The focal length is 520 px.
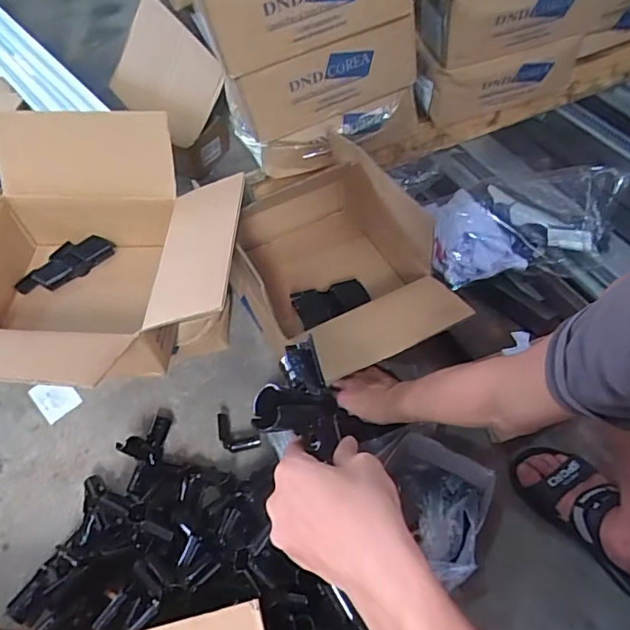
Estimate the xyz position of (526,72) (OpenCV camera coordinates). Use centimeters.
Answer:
(41.9, -47.9, 103.2)

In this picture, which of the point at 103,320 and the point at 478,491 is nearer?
the point at 478,491

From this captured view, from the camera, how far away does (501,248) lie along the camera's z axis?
3.072ft

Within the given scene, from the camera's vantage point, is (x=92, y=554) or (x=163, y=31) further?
(x=163, y=31)

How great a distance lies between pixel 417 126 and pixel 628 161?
0.478 metres

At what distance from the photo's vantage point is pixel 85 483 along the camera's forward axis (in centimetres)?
84.8

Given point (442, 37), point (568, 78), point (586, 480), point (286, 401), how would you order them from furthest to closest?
point (568, 78)
point (442, 37)
point (586, 480)
point (286, 401)

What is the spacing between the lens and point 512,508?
796 mm

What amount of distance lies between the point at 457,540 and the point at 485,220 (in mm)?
544

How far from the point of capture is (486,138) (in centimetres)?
120.9

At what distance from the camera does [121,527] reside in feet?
2.492

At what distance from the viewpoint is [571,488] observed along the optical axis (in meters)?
0.763

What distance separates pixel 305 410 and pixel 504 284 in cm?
69.0

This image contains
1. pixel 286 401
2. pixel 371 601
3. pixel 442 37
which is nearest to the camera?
pixel 371 601

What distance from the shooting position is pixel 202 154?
1275 mm

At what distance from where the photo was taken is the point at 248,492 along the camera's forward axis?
80.8cm

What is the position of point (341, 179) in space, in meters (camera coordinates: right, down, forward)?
(0.049, -0.252, 0.968)

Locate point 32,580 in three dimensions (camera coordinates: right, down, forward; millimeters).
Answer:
(-417, 393, 771)

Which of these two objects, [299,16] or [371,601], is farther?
[299,16]

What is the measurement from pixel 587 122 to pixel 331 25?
792 mm

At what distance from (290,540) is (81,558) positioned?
1.830 feet

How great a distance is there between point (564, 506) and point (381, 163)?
0.750 metres

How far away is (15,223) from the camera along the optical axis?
36.46 inches
